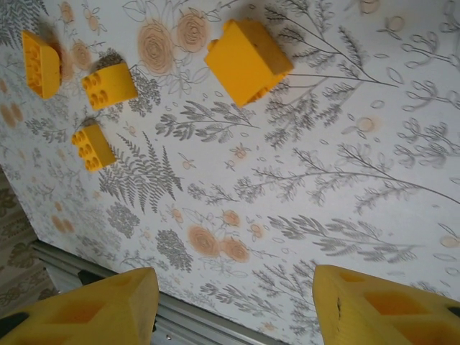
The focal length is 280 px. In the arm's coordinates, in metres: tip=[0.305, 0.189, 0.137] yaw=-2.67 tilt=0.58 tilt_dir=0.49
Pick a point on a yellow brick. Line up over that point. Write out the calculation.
Yellow brick: at (246, 60)
Spot straight below the gripper: (334, 155)
Gap right in the picture ≈ -0.049 m
Gap up in the picture ≈ 0.060 m
Picture right, in the arm's axes = (cos(yaw), sin(yaw)) = (cos(-2.67), sin(-2.67)) = (-0.891, -0.454)
Picture up, in the arm's axes = (-sin(yaw), cos(yaw)) = (0.454, -0.891)
Move = gap right · picture right + gap up · picture up = -0.049 · (-0.891, -0.454) + 0.060 · (0.454, -0.891) = (0.071, -0.031) m
Goal = tip + move = (0.305, 0.189) + (0.071, -0.031) = (0.376, 0.158) m
Distance to move = √(0.071² + (-0.031)²) = 0.077 m
Lined up before the move (within 0.02 m)? 0.077 ≥ 0.02, so no
